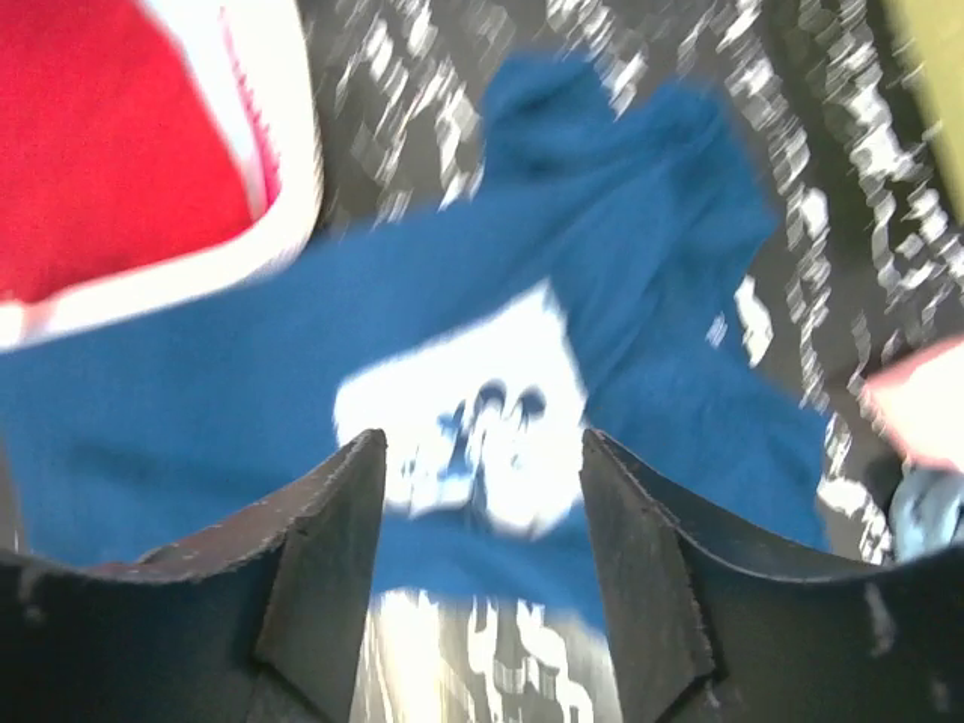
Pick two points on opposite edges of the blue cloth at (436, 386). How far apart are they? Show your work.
Real size ≈ 55.1 cm
Edges: (29, 535), (741, 275)
Size in the image = √((741 - 29)² + (535 - 275)²) = 758 px
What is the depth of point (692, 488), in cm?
37.0
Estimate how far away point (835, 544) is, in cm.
38.2
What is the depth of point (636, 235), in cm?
38.0
